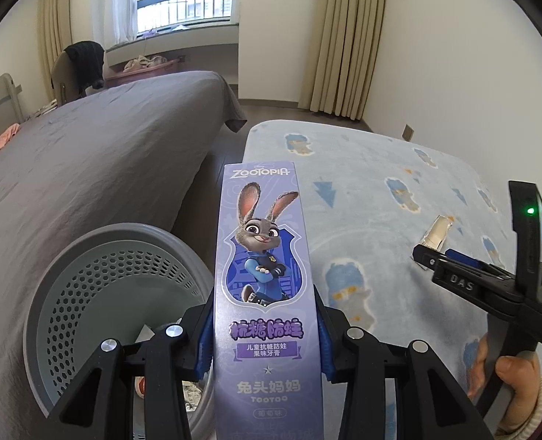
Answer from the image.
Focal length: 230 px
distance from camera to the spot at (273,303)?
89 millimetres
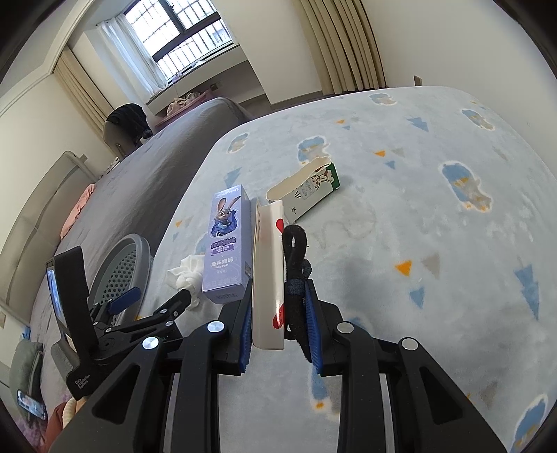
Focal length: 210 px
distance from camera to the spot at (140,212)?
532 millimetres
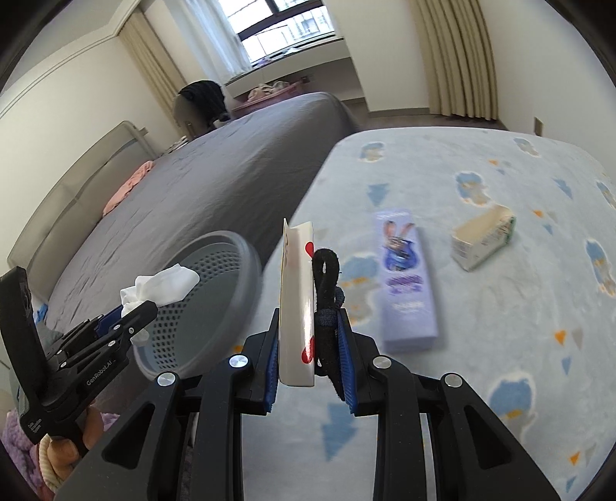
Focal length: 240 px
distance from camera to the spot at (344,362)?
83 millimetres
